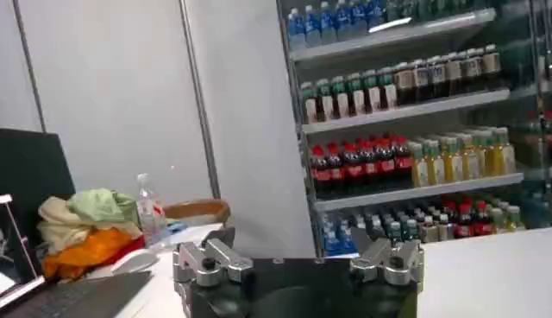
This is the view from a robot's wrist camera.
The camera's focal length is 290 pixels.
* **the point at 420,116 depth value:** 1.58 meters
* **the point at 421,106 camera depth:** 1.23 meters
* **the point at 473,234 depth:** 1.25 meters
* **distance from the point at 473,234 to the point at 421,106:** 0.61 meters
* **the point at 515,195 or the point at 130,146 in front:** the point at 515,195
